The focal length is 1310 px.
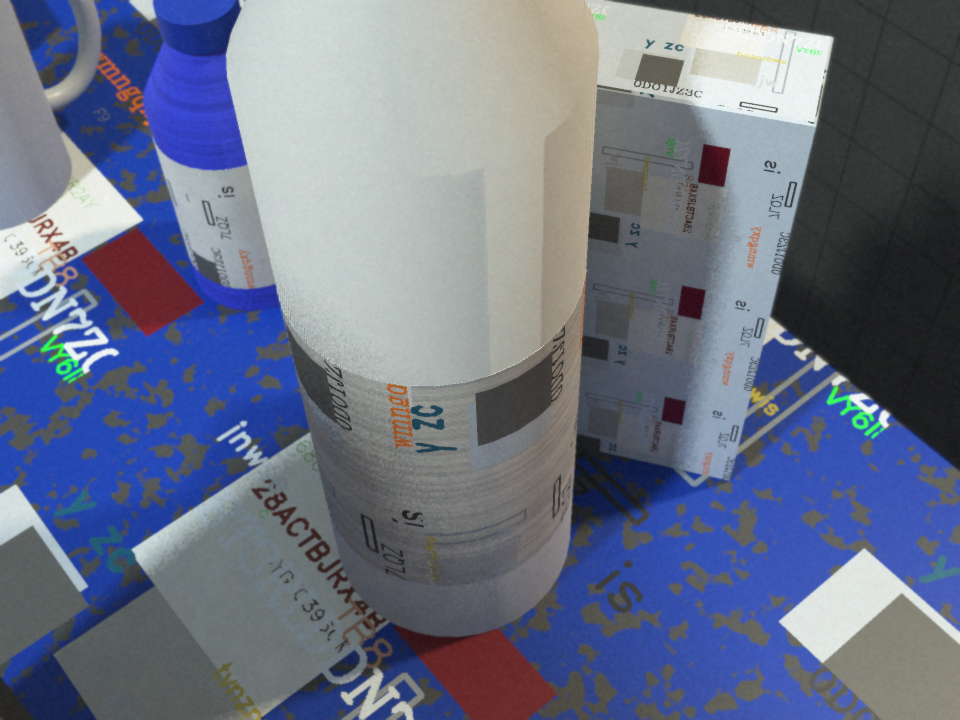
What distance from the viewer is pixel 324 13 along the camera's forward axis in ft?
0.90

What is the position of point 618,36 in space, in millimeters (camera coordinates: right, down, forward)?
(40, -94, 380)

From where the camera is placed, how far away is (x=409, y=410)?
355mm

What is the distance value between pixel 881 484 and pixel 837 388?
1.82 inches

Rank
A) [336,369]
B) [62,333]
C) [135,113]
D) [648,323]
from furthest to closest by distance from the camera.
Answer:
[135,113], [62,333], [648,323], [336,369]

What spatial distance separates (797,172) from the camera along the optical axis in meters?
0.37

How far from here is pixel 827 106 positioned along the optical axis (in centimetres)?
81.4

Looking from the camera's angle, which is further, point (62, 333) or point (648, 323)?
point (62, 333)

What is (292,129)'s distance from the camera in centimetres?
28.7

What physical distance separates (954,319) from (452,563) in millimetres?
513

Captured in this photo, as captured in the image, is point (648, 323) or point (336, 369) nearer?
point (336, 369)

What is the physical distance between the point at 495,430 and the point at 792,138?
11.5 cm

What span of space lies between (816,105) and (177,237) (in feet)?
1.06

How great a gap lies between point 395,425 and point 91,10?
319 millimetres

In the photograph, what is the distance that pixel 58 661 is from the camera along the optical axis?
46.9 cm

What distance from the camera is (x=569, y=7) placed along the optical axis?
0.29 m

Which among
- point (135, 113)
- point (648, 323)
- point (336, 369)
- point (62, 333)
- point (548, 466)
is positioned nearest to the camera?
point (336, 369)

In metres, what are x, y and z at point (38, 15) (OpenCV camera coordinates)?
(-0.230, -0.180, 0.684)

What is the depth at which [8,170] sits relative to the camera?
1.875 feet

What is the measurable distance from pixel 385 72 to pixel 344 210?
0.118 ft

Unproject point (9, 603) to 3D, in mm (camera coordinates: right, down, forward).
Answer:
(-173, 90, 483)

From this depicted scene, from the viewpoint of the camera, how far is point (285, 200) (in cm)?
30.7

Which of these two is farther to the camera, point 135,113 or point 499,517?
point 135,113
